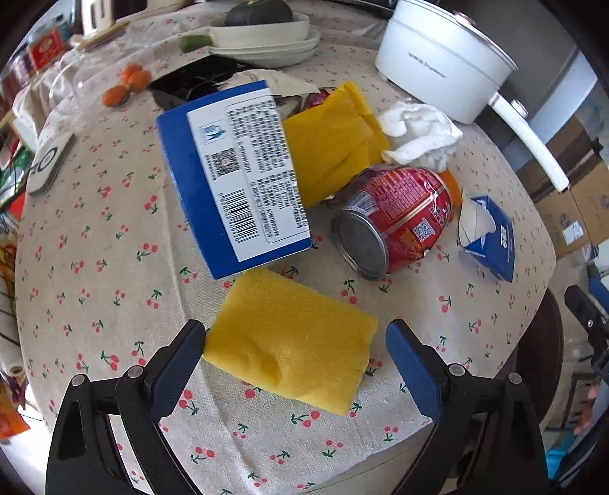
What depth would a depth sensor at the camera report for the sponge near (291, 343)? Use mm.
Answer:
Around 108 millimeters
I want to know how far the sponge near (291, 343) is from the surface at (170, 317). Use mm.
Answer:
Around 86 millimeters
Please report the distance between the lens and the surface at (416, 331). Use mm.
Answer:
Around 150 millimeters
